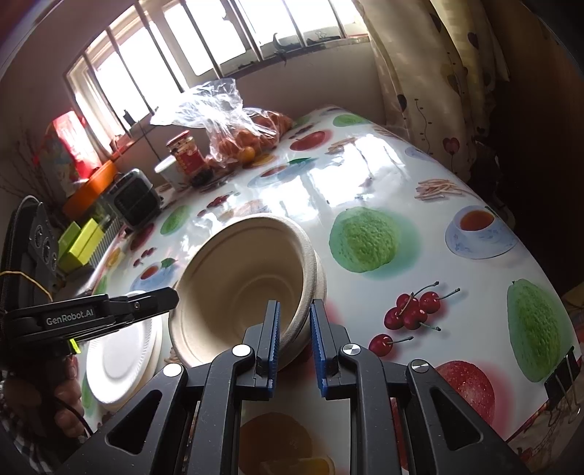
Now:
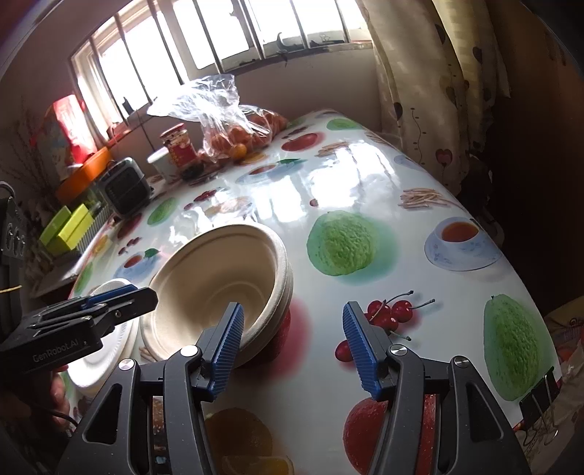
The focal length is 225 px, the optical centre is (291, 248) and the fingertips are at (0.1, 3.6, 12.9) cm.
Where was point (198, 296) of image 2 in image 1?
[225, 294]
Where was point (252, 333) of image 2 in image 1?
[292, 330]
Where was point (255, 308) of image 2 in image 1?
[285, 303]
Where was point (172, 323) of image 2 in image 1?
[201, 329]
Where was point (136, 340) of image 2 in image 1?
[161, 353]
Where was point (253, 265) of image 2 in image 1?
[279, 257]
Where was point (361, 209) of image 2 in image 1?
[378, 204]
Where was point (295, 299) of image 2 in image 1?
[327, 295]
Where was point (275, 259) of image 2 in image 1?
[300, 253]
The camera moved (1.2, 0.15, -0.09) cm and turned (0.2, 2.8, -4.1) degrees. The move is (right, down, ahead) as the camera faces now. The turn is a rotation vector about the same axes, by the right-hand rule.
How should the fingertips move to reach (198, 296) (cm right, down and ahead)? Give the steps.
Same point in image 1: (225, 294)
Lens distortion: too large to triangulate
Depth ≈ 19.5 cm
Right of the camera ≈ -8.7 cm
Down from the camera ≈ 4.5 cm
Offset = (right, down, depth) - fingertips = (-8.7, 4.5, 19.5) - (0.1, 3.6, 12.9) = (-8.8, 0.9, 6.6) cm
Between the fingers? no
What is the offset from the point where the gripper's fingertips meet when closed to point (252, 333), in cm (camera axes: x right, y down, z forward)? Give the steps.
Same point in image 1: (292, 330)
Lens distortion: too large to triangulate
Depth ≈ 11.8 cm
Right of the camera ≈ -2.2 cm
Down from the camera ≈ 4.7 cm
Offset = (right, down, depth) - fingertips = (-2.2, 4.7, 11.8) - (0.1, 3.6, 12.9) = (-2.3, 1.1, -1.1) cm
Between the fingers? maybe
